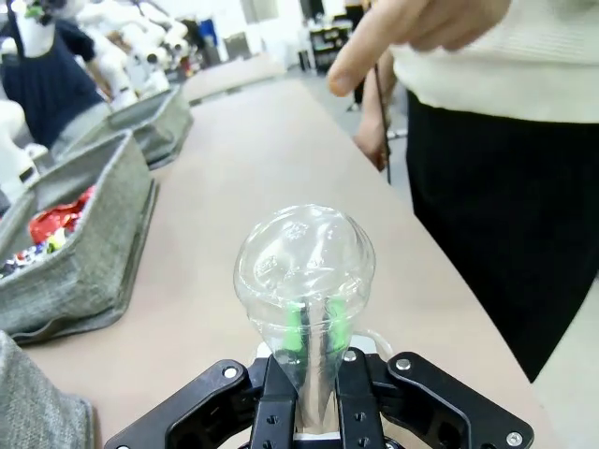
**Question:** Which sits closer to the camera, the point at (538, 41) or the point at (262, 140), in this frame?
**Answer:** the point at (538, 41)

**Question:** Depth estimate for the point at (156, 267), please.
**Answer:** 32.0 centimeters

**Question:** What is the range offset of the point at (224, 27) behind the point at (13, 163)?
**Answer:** 402.8 centimeters

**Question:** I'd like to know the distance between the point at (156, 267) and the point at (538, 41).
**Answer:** 38.3 centimeters

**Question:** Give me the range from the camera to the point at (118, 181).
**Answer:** 34.0 centimeters

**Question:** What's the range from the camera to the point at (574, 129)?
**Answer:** 19.9 centimeters

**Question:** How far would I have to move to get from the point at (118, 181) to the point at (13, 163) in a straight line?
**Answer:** 59.9 centimeters

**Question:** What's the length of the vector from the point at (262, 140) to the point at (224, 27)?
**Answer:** 528.3 centimeters

